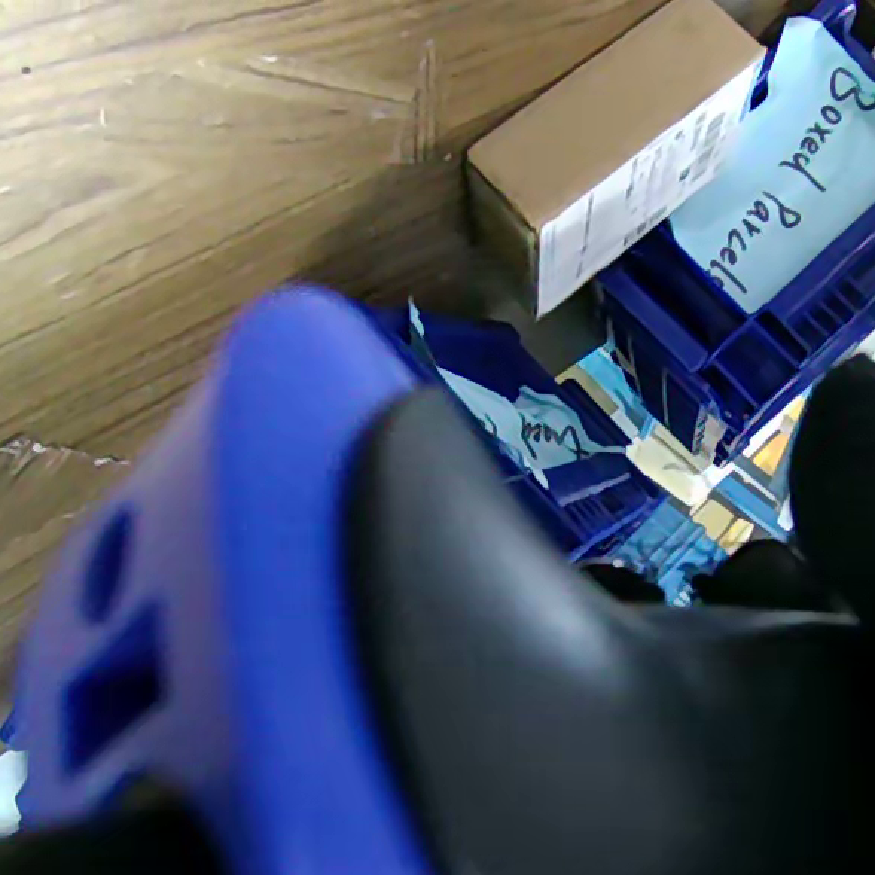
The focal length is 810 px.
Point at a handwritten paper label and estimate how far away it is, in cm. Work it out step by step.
Location: (835, 136)
Edge pixels: (717, 284), (866, 74)
Apparent size = √((866 - 717)² + (284 - 74)²) = 257 px
Real size ≈ 12.9 cm
Distance from the camera = focal length · real size / apparent size = 810 · 12.9 / 257 = 40.7 cm
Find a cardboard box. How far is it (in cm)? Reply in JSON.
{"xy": [597, 158], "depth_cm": 31.5}
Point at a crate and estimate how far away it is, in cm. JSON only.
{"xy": [716, 362], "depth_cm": 42.0}
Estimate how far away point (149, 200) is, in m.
0.224
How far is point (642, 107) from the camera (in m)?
0.320
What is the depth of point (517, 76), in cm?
30.1
